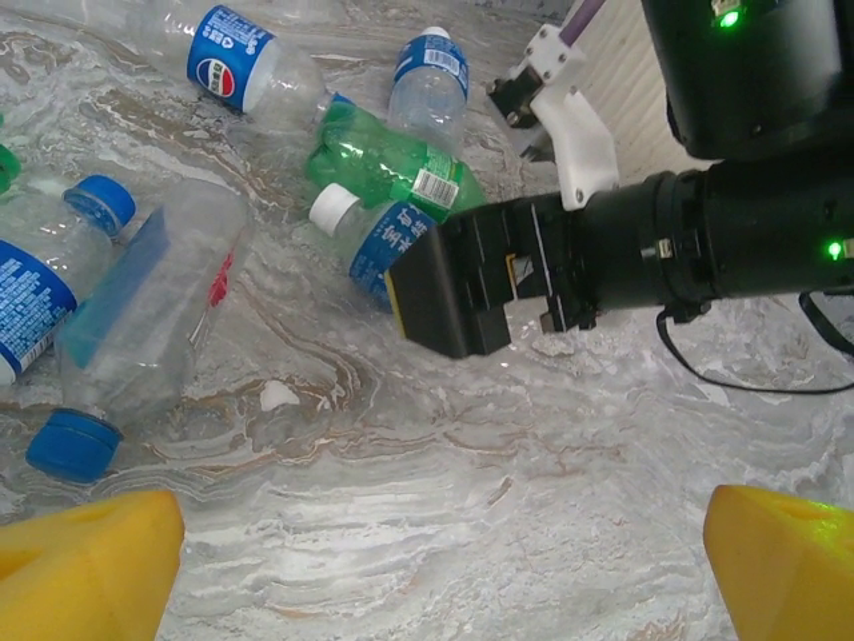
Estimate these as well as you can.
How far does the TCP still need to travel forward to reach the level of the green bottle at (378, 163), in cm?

Roughly 29.1 cm.

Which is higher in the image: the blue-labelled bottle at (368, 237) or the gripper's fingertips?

The blue-labelled bottle at (368, 237) is higher in the image.

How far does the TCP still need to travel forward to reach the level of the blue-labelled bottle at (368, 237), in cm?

Roughly 23.5 cm.

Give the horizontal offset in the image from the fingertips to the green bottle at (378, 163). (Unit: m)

About 0.041 m left.

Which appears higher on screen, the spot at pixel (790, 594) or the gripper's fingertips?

The gripper's fingertips are higher in the photo.

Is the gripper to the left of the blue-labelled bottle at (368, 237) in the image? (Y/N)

N

